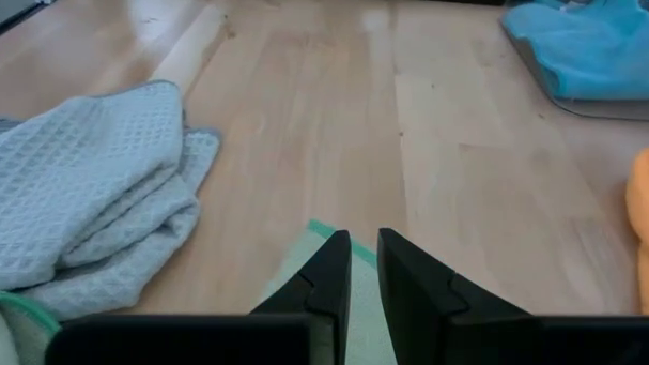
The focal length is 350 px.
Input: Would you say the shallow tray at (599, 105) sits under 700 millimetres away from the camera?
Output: yep
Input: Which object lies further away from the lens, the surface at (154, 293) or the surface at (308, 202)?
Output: the surface at (308, 202)
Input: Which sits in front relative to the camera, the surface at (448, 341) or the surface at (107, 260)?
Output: the surface at (448, 341)
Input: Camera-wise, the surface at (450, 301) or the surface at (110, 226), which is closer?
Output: the surface at (450, 301)
